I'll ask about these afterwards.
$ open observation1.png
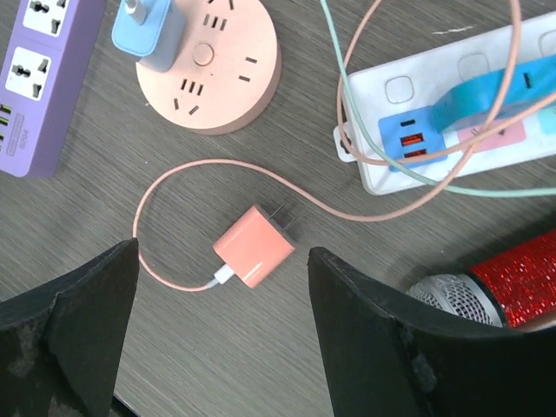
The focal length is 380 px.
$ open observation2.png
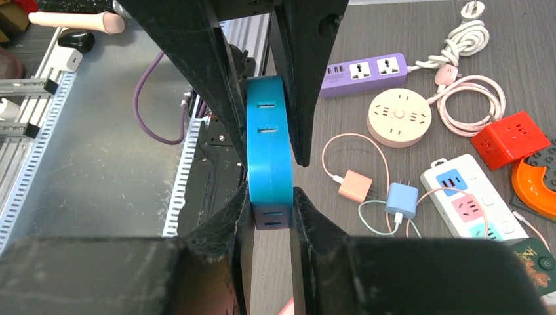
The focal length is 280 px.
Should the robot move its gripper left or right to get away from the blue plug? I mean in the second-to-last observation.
right

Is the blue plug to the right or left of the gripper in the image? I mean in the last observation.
right

